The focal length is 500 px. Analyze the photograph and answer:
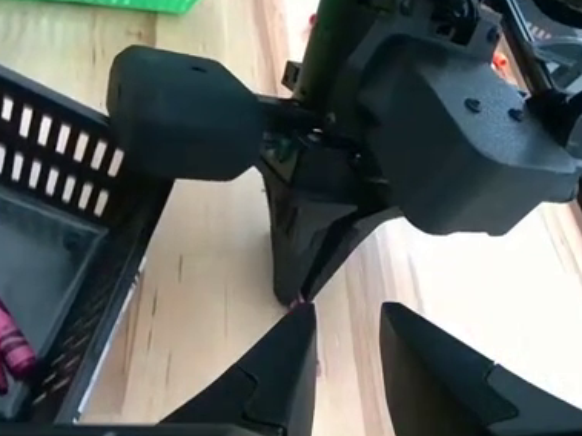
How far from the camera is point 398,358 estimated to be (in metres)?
0.091

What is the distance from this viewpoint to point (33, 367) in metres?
0.176

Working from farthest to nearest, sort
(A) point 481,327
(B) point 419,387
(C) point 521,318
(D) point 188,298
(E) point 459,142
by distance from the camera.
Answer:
(C) point 521,318 → (A) point 481,327 → (D) point 188,298 → (E) point 459,142 → (B) point 419,387

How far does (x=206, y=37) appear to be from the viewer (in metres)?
0.323

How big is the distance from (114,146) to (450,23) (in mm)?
129

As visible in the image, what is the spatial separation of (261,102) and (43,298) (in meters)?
0.113

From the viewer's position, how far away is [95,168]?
0.197 m

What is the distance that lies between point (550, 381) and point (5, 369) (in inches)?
11.98

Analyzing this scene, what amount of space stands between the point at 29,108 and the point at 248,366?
6.25 inches

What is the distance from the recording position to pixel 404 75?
15.8 centimetres

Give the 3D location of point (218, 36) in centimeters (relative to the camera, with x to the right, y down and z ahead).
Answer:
(-4.7, -11.8, 33.0)

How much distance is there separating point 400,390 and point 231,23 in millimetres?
307

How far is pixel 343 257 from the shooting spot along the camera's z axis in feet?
0.765

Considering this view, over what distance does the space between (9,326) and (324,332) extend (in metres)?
0.137

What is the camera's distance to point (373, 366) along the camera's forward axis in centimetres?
25.0

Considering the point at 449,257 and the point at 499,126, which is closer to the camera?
the point at 499,126

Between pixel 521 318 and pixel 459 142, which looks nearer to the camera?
pixel 459 142

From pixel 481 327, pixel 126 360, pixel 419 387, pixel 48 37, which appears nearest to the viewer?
pixel 419 387

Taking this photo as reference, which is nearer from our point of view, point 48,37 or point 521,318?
point 48,37

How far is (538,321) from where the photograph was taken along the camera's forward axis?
1.098 feet

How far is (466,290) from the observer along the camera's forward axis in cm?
31.5

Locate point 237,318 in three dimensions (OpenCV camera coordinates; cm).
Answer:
(-2.4, 4.6, 22.8)

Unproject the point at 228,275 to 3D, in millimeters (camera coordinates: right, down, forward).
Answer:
(-30, 28, 238)
